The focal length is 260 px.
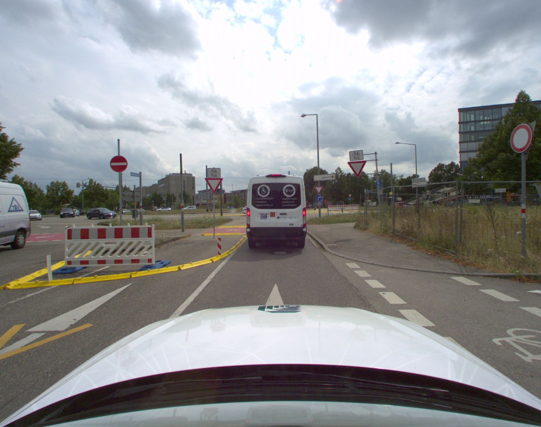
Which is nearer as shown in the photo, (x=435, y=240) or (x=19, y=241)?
(x=435, y=240)

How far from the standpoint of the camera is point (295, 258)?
7.28 metres

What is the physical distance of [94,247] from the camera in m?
10.1

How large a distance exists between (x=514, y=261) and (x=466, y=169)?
245 feet

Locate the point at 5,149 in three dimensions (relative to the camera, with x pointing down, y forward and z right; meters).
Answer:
(-5.35, 22.20, -22.25)

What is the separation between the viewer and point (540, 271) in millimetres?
5003

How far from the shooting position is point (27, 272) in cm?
652

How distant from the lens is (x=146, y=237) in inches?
242

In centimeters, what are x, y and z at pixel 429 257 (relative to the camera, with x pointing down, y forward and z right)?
(112, 669, 414)

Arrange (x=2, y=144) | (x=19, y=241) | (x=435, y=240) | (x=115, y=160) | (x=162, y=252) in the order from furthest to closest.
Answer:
(x=2, y=144)
(x=19, y=241)
(x=115, y=160)
(x=162, y=252)
(x=435, y=240)

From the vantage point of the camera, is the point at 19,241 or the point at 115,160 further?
the point at 19,241

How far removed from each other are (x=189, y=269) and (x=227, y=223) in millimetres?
15487

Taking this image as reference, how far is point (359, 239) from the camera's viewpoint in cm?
990

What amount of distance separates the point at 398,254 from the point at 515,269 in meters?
2.53

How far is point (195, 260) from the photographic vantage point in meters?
7.42

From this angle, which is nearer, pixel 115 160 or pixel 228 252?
pixel 228 252

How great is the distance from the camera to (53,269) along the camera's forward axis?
6.59 meters

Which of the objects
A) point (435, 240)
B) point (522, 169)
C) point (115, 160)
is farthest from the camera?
point (522, 169)

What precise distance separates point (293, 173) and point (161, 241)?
596 cm

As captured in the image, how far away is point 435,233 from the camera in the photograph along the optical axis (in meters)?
7.74

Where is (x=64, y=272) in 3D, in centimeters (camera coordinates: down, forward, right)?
(135, 619, -480)

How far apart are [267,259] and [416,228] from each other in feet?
17.2

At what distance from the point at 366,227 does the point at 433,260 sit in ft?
21.6
